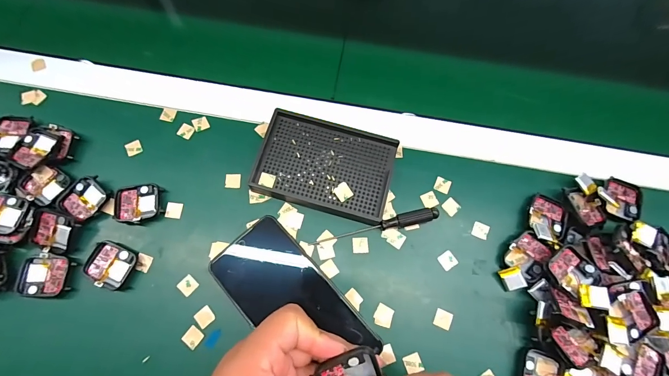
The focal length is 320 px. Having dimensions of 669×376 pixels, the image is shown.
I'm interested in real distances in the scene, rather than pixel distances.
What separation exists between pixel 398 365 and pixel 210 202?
0.239 m

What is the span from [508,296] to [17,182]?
1.627 ft

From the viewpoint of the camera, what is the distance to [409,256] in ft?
1.063

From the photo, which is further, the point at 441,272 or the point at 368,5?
the point at 368,5

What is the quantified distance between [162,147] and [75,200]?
3.79 inches

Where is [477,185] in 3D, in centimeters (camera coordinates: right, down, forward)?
(15.4, -0.3, 35.1)

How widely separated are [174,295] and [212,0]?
0.842 metres

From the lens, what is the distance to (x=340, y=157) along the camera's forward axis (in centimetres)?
33.8

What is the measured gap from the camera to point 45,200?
1.027 feet

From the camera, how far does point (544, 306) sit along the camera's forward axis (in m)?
0.289

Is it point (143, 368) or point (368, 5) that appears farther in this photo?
point (368, 5)

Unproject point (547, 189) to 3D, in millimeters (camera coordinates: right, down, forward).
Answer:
(225, 2, 347)

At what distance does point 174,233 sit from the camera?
1.048 ft

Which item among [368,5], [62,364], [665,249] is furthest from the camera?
[368,5]

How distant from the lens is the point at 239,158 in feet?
1.139

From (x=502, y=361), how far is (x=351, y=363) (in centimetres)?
17.0

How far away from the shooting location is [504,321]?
0.311m

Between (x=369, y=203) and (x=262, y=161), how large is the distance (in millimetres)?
118

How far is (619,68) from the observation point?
1.043 meters

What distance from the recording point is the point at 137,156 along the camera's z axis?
34.3cm

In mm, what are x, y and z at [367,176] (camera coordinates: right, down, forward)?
(34, -12, 334)

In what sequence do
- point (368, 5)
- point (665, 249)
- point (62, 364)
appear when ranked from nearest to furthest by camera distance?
point (62, 364) → point (665, 249) → point (368, 5)

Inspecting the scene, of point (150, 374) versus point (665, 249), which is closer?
point (150, 374)
